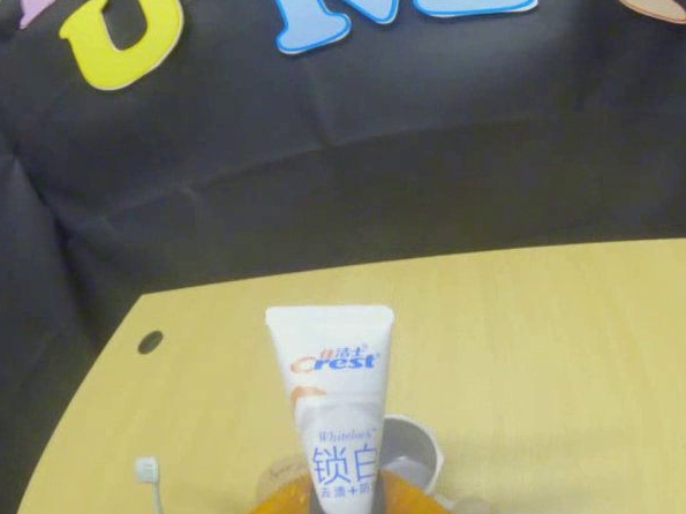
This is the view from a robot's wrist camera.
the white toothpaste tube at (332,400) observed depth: 3.5 in
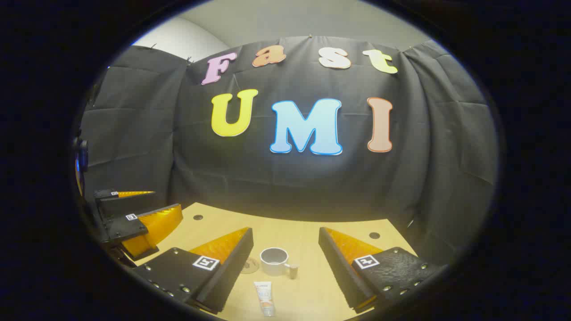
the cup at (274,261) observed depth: 15.3 in
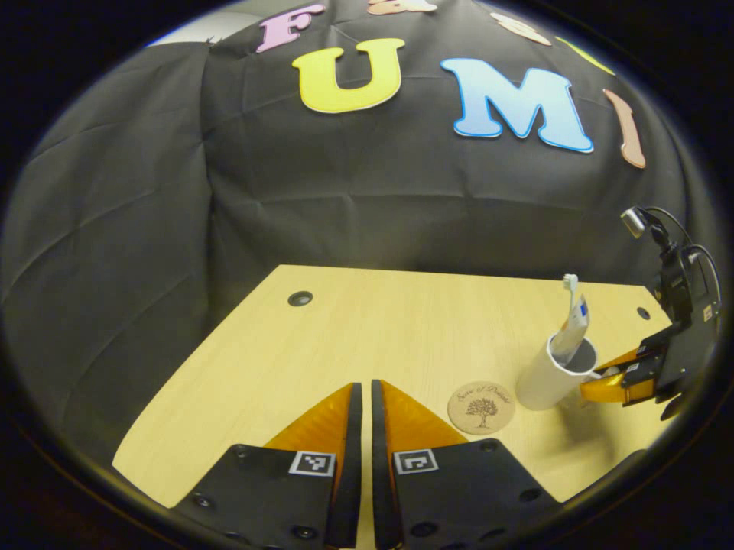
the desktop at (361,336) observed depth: 14.7 in
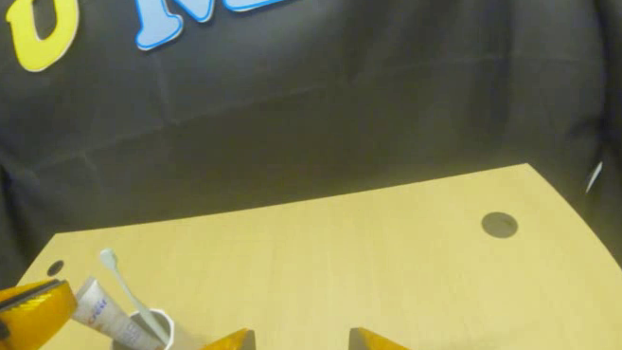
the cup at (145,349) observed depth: 8.9 in
